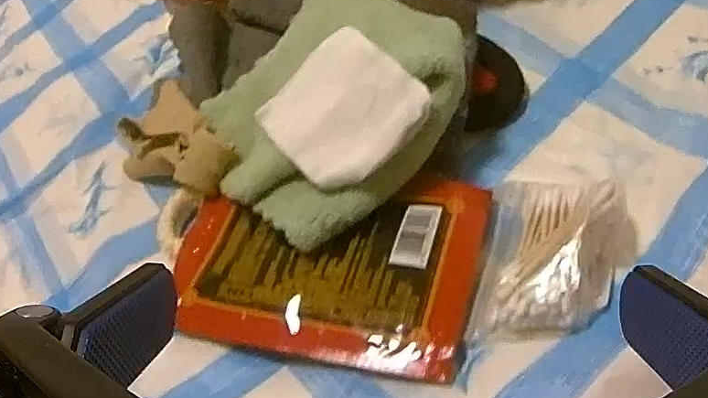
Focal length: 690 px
1. Determine whether the grey cloth at column 241, row 33 must move left or right to become horizontally centred in the image.
Right.
2. Is the folded white cloth at column 343, row 106 wider than a width of 100 millimeters? Return a boolean.
False
3. If someone dragged the red packet to the grey cloth at column 241, row 33, would that drag bring the object closer to the camera or farther from it?
Farther.
